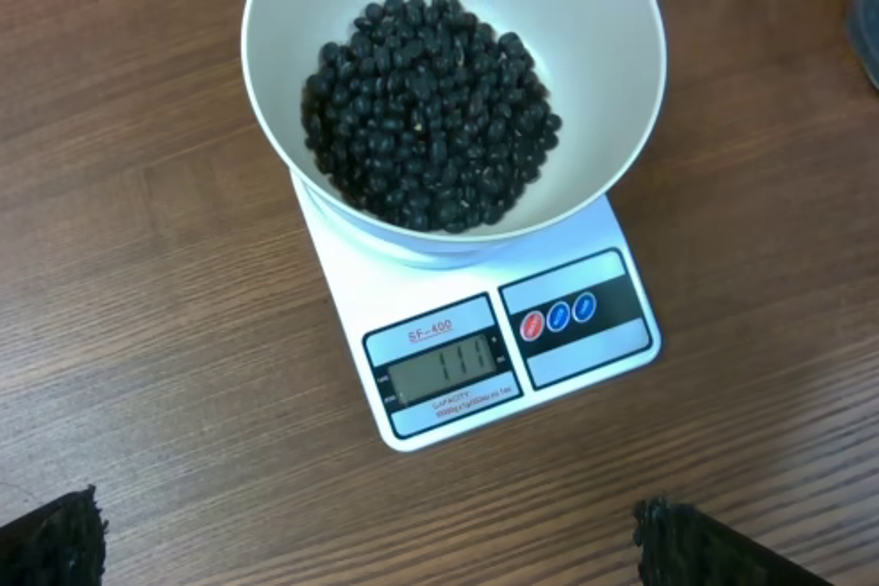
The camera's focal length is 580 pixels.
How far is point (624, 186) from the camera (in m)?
0.329
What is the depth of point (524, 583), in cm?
29.1
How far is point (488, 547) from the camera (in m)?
0.294
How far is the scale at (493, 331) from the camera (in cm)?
29.9
